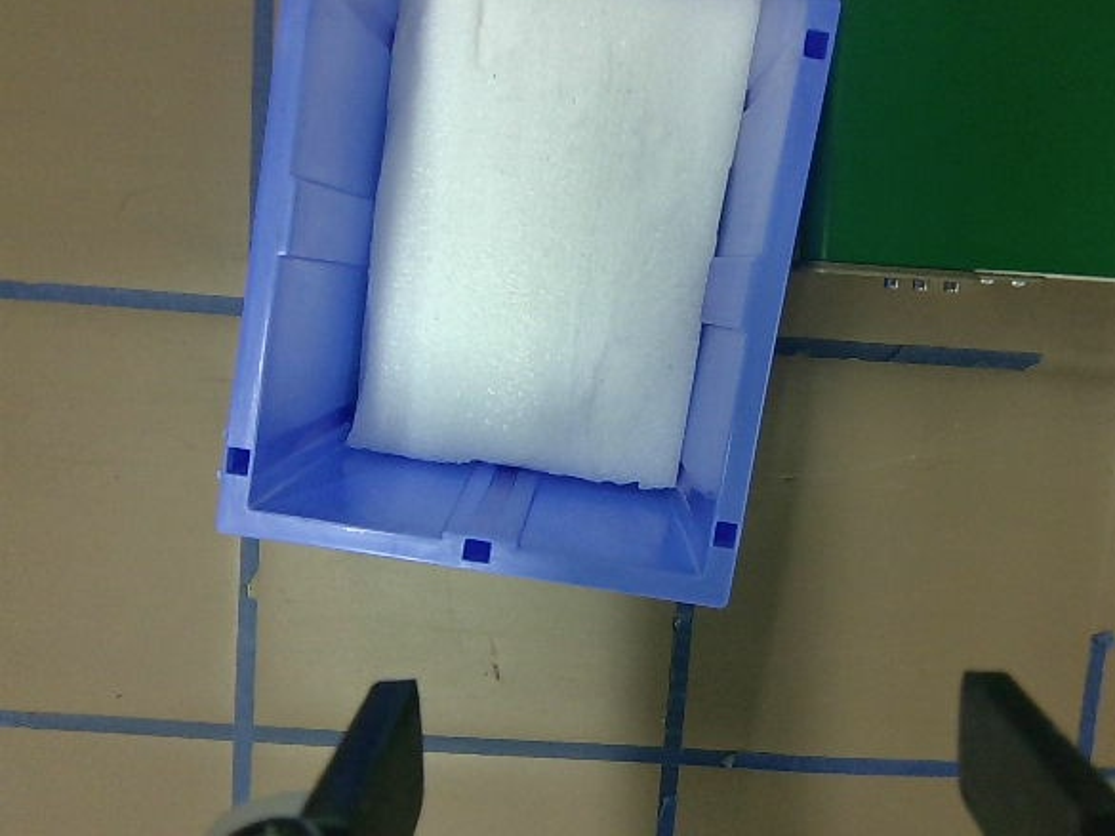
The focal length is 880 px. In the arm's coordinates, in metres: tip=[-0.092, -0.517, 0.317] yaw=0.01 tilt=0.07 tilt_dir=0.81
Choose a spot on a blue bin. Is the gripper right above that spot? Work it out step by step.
Blue bin: pixel (294, 484)
Spot straight below the gripper: (618, 458)
Offset right in the image ≈ -0.140 m
Offset up in the image ≈ 0.002 m
Image right, in the arm's axes = (cos(yaw), sin(yaw)) = (cos(0.01), sin(0.01)) = (1.000, 0.010)
Image up, in the arm's axes = (-sin(yaw), cos(yaw)) = (-0.010, 1.000)
Move = offset right · image right + offset up · image up = -0.140 · (1.000, 0.010) + 0.002 · (-0.010, 1.000) = (-0.140, 0.001) m
New position = tip + move = (-0.092, -0.517) + (-0.140, 0.001) = (-0.232, -0.516) m
Distance to move = √((-0.140)² + 0.001²) = 0.140 m
Lined up (within 0.02 m)? 0.140 ≥ 0.02, so no
